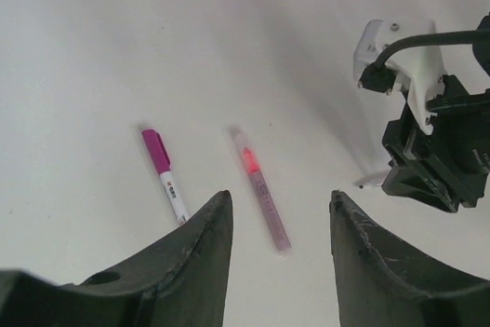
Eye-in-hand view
the purple cap left-right relation to gripper - Left.
fingers to the purple cap forward along the approach axis - 14.8 centimeters.
